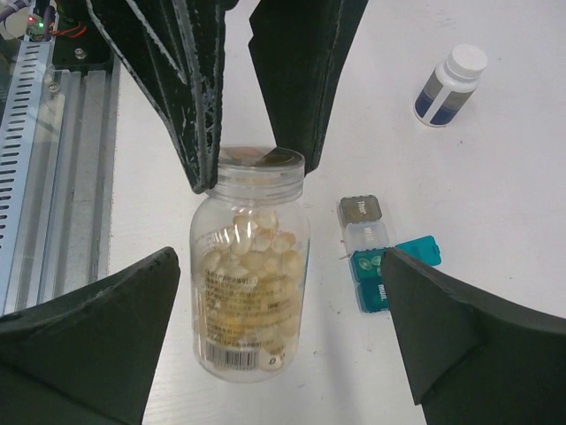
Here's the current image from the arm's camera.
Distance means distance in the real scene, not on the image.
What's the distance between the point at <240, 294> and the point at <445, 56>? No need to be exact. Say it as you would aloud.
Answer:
twenty inches
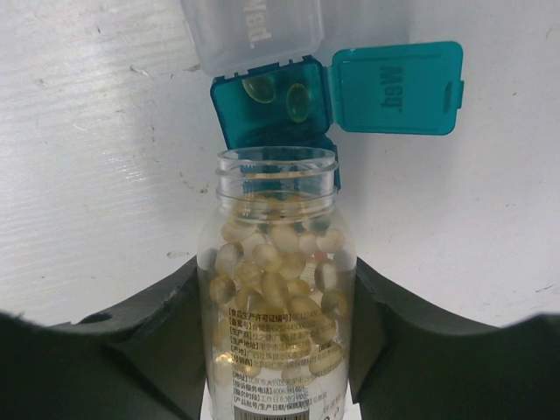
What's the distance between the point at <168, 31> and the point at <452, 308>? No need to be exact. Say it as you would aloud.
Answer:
nine inches
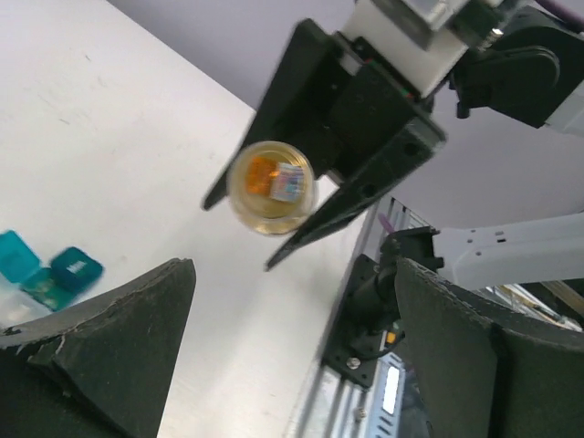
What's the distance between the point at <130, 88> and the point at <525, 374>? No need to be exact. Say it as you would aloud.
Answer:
twenty-three inches
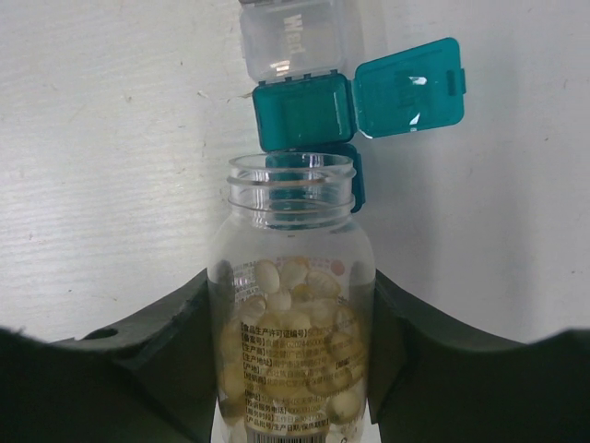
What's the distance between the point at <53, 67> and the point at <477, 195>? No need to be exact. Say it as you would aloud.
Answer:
eight inches
